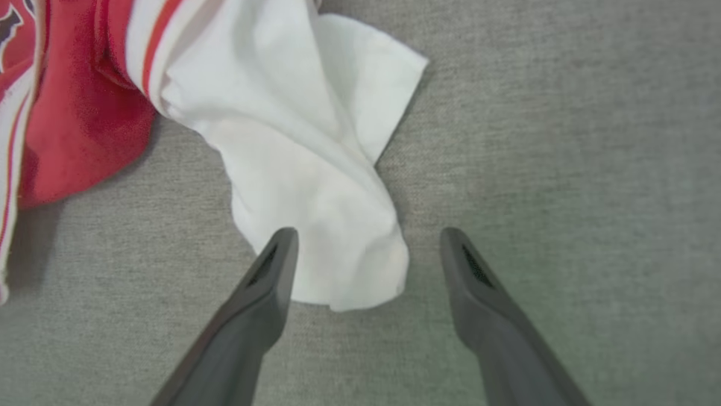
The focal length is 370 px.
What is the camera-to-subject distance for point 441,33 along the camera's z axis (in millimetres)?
123

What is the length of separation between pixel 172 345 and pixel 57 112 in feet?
0.312

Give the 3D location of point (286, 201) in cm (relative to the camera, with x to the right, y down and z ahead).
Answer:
(-2.4, -0.1, 11.8)

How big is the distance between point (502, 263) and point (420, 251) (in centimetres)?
2.6

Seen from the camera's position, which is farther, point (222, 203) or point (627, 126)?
point (222, 203)

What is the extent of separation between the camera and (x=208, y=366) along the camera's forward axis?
2.49 inches

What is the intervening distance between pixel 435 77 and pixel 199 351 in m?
0.105

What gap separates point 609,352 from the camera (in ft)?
0.358

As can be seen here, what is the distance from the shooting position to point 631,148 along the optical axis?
0.358 feet

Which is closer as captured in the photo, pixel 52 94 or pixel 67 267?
pixel 52 94

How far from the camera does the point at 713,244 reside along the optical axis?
103mm

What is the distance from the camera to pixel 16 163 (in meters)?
0.133

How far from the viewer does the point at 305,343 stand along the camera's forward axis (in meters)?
0.131

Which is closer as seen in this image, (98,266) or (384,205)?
(384,205)

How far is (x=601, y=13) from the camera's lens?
0.113m

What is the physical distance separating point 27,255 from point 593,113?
23.5 cm

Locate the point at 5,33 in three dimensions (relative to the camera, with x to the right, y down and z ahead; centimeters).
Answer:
(-16.8, -8.1, 16.8)

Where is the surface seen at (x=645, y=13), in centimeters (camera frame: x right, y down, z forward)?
(8.8, -5.9, 11.0)

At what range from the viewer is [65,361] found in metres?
0.158

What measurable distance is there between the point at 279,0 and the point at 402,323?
106 millimetres

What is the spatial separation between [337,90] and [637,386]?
132 mm
